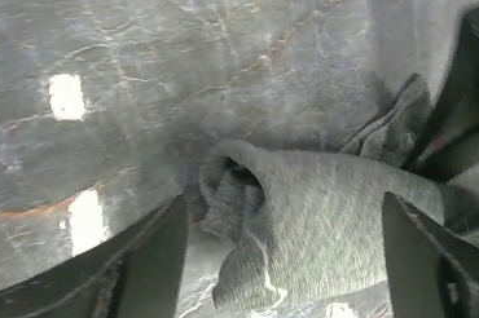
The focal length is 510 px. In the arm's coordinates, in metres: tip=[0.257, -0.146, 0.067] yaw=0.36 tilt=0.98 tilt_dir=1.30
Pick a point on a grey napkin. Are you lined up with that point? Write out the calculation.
Grey napkin: pixel (298, 213)
Going straight down, the gripper lands at: (179, 177)
Gap right in the image ≈ 0.031 m
Gap up in the image ≈ -0.014 m
Image right, in the arm's axes = (cos(yaw), sin(yaw)) = (cos(0.36), sin(0.36)) = (0.936, 0.352)
Image up, in the arm's axes = (-sin(yaw), cos(yaw)) = (-0.352, 0.936)
Move = gap right × image right + gap up × image up = 0.031 × (0.936, 0.352) + (-0.014) × (-0.352, 0.936) = (0.034, -0.002) m
New position = tip + move = (0.257, -0.146) + (0.034, -0.002) = (0.291, -0.148) m
Distance to move = √(0.034² + (-0.002)²) = 0.034 m
Lined up (within 0.02 m)? 0.034 ≥ 0.02, so no
